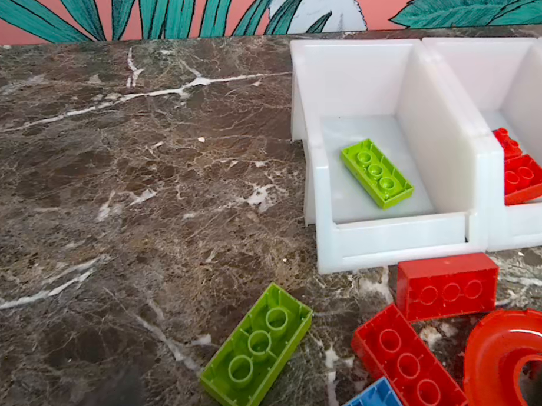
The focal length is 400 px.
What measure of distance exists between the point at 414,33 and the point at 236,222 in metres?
0.357

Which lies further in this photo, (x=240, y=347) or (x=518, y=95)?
(x=518, y=95)

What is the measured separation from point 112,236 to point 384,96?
25.8 centimetres

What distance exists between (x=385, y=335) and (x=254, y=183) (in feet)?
0.521

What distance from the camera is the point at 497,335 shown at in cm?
24.3

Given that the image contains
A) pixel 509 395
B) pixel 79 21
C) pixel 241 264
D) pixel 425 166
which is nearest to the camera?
pixel 509 395

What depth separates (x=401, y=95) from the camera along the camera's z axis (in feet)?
1.189

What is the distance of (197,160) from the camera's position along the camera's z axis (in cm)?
35.7

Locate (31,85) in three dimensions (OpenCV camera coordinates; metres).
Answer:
(-0.230, -0.111, 0.422)

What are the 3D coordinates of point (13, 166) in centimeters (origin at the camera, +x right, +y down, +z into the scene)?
(-20.4, -3.0, 35.7)

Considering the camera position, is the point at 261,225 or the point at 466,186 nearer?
the point at 466,186

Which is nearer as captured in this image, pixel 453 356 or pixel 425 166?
pixel 453 356

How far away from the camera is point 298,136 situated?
36.6 cm

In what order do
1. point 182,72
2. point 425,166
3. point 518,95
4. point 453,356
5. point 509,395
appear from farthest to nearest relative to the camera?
point 182,72 → point 518,95 → point 425,166 → point 453,356 → point 509,395

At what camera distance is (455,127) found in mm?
267

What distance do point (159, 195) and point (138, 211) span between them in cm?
1.9

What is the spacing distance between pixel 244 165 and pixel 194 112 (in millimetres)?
84

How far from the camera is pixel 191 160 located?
0.358m

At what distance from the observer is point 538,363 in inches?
9.14

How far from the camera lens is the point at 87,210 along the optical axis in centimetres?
32.8

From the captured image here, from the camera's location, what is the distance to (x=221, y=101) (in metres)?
0.407

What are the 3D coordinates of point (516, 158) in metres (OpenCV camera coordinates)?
(0.214, -0.036, 0.315)

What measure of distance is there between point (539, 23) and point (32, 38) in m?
0.714
